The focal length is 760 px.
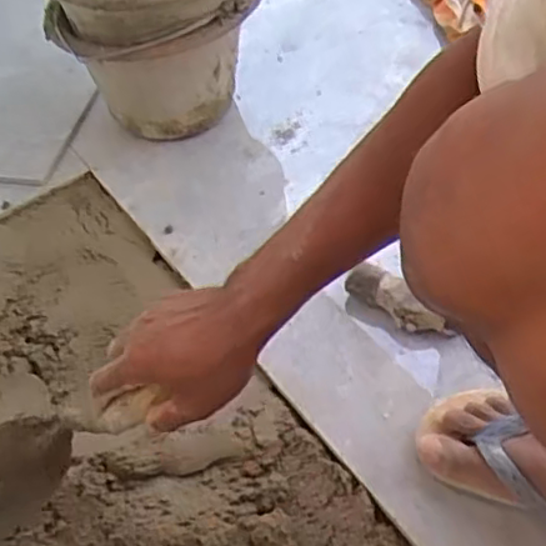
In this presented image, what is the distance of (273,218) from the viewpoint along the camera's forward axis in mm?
872

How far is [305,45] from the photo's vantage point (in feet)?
3.517

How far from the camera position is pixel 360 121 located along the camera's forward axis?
992mm

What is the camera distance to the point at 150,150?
3.112 feet

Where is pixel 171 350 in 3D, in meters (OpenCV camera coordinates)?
(-0.067, 0.051, 0.503)

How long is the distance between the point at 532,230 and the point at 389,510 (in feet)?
1.410

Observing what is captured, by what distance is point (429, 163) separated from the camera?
0.942 feet

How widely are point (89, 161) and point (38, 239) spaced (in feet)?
0.414

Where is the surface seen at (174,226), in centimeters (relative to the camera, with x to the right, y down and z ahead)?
(-11.2, -5.3, 85.2)

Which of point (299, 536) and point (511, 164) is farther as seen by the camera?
point (299, 536)

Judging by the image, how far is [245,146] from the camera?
3.083 feet

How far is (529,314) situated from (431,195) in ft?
0.179

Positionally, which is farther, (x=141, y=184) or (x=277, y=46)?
(x=277, y=46)

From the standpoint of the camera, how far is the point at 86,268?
2.724 ft

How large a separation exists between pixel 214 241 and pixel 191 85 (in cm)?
18.9

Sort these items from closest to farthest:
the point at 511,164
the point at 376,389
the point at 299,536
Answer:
the point at 511,164, the point at 299,536, the point at 376,389

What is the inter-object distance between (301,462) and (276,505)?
4.6 centimetres

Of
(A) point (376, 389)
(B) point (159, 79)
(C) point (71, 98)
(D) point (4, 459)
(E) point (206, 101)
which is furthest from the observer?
(C) point (71, 98)

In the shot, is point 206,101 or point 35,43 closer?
point 206,101

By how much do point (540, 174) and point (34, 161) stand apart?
0.803m

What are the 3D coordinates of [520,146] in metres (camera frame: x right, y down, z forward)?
(0.082, -0.042, 0.251)

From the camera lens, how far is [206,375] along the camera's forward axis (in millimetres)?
504

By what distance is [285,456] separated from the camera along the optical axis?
2.190 feet
